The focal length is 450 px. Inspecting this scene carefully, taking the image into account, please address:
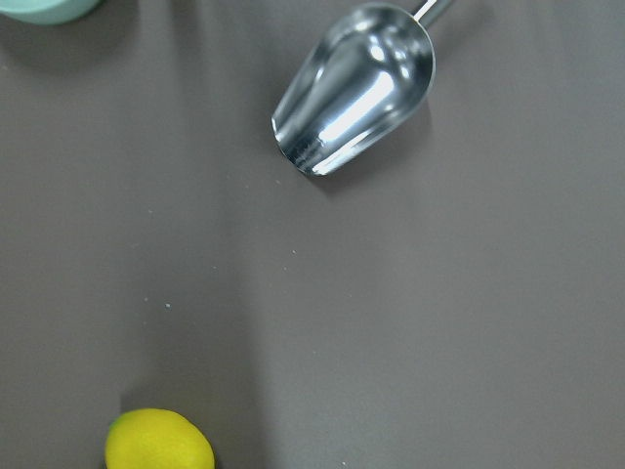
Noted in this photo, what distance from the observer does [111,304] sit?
0.389 m

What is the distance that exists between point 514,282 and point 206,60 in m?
0.330

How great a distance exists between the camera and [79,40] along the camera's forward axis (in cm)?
40.7

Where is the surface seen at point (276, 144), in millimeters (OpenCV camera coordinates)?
(-32, -78, 395)

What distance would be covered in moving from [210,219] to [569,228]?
1.008 feet

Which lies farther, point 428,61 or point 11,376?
point 11,376

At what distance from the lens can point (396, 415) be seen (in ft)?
1.234

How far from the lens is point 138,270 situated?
1.282 feet

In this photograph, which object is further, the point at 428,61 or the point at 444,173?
the point at 444,173

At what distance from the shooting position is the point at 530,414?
0.373 meters

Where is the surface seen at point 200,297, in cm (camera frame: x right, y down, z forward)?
(-9.7, 5.5, 38.8)

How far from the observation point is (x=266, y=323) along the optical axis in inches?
15.14

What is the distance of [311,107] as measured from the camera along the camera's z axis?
375 mm

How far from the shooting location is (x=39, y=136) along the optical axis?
0.401 m

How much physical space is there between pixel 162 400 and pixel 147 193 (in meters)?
0.177

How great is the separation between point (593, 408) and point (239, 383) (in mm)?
294

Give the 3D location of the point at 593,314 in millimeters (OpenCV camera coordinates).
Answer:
(234, 68, 377)

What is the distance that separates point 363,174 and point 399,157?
0.035 m

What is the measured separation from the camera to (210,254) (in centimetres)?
39.0

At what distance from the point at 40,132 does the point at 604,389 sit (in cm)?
53.2
